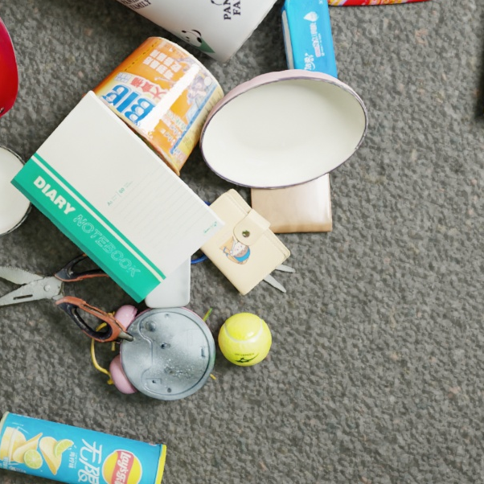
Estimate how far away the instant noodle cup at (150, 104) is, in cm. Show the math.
Edge pixels: (117, 66), (197, 144)
Physical span across the view ≈ 13.4 cm
Apparent span = √((197 − 117)² + (144 − 66)²) = 112 px
Focal length ≈ 740 px
Distance = focal length × physical span ÷ apparent span = 740 × 13.4 ÷ 112 = 88.5 cm
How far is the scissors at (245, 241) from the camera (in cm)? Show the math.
Edge pixels: (208, 206), (270, 274)
Physical span across the view ≈ 11.7 cm
Apparent span = √((270 − 208)² + (274 − 206)²) = 92 px
Distance = focal length × physical span ÷ apparent span = 740 × 11.7 ÷ 92 = 94.1 cm
